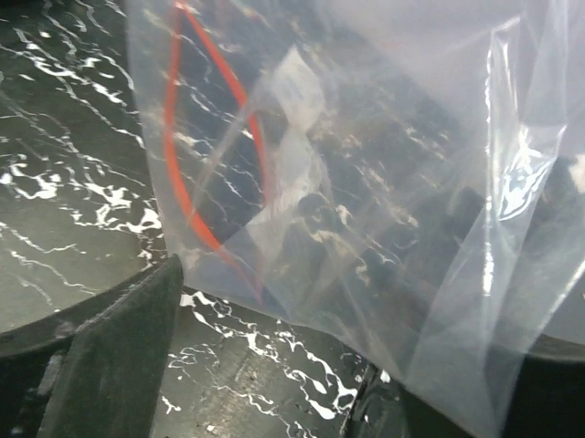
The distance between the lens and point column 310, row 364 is 34.5 cm.
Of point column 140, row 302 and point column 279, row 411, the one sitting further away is point column 279, row 411.
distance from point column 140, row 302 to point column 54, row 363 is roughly 3.8 cm
